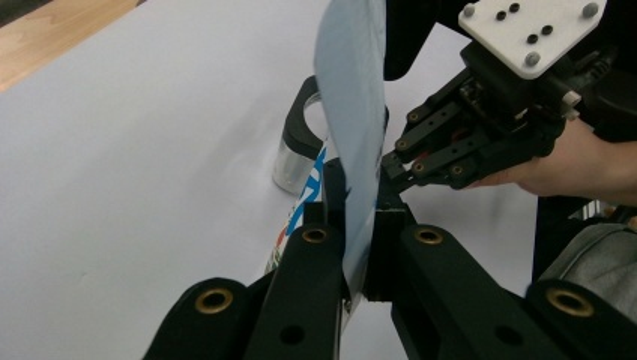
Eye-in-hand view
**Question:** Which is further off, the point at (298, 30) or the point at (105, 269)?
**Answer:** the point at (298, 30)

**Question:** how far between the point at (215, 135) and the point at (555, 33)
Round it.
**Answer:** approximately 26 cm

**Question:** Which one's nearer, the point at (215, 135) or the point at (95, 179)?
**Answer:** the point at (95, 179)

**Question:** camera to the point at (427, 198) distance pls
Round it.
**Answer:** approximately 33 cm

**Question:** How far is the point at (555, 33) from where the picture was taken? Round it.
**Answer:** approximately 14 cm

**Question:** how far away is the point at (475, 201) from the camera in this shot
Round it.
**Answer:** approximately 35 cm

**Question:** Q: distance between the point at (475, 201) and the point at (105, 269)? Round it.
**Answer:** approximately 34 cm

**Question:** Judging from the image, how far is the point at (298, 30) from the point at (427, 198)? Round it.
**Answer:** approximately 26 cm

